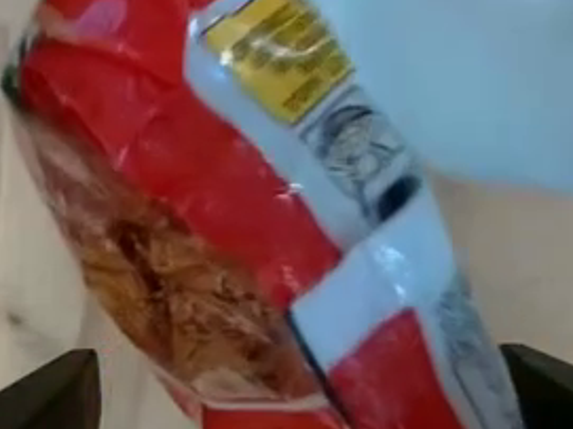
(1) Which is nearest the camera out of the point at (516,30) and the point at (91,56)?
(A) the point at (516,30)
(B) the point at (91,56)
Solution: B
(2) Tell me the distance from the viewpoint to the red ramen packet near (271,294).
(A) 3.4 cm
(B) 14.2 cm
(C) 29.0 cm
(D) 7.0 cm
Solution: D
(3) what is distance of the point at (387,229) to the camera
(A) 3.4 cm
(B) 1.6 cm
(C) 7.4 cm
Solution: C
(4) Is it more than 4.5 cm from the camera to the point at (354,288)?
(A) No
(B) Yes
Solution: B
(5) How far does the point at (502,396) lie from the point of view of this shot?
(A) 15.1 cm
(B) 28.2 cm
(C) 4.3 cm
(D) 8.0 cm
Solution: D
